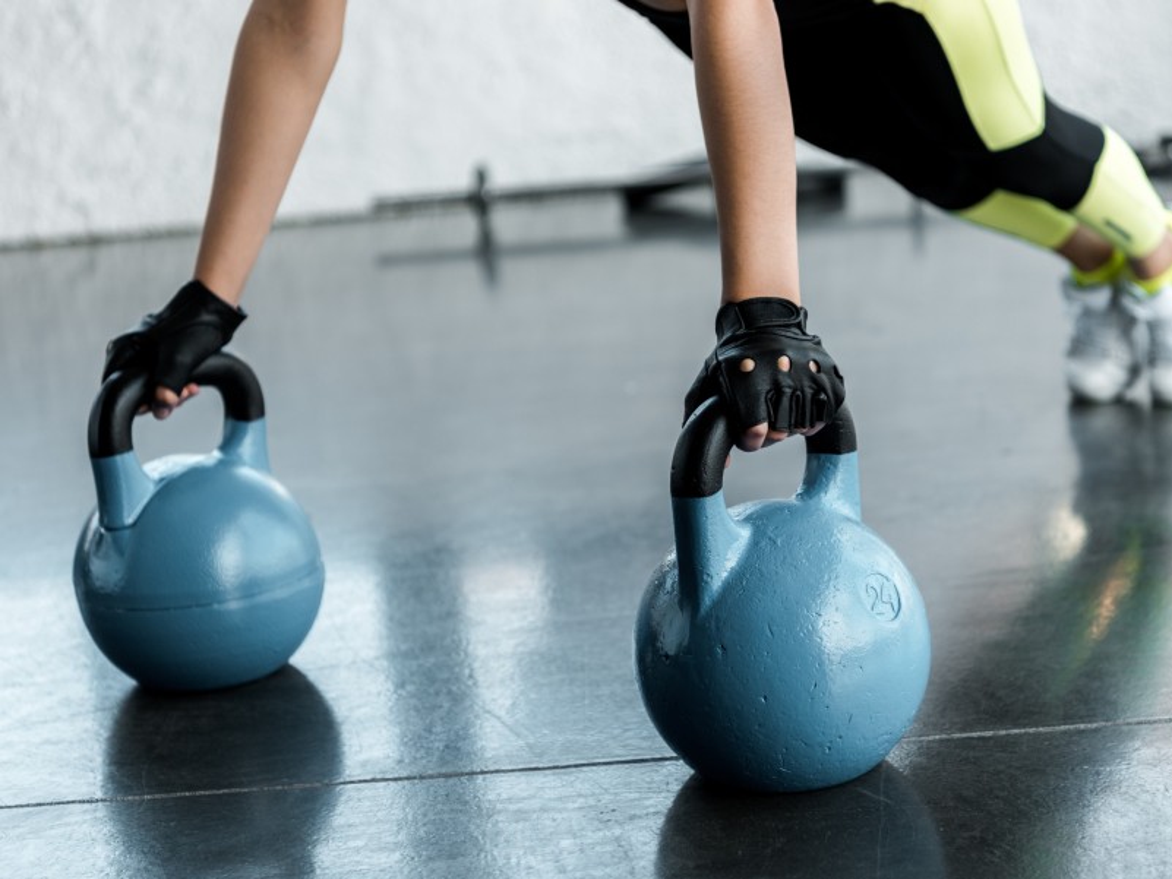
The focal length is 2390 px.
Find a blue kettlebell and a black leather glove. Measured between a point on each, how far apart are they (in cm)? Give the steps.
Blue kettlebell: pixel (779, 623), depth ≈ 166.4 cm
Black leather glove: pixel (767, 375), depth ≈ 167.5 cm
Gap in the image plane ≈ 17.4 cm
Depth gap = 167.5 − 166.4 = 1.1 cm
Straight-line distance = √(gap in the image plane² + depth gap²) = √(17.4² + 1.1²) = 17.4 cm
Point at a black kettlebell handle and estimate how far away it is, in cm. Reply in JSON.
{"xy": [719, 443], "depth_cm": 166.3}
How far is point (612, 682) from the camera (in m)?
1.961
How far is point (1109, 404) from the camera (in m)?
2.892
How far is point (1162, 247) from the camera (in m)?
2.755
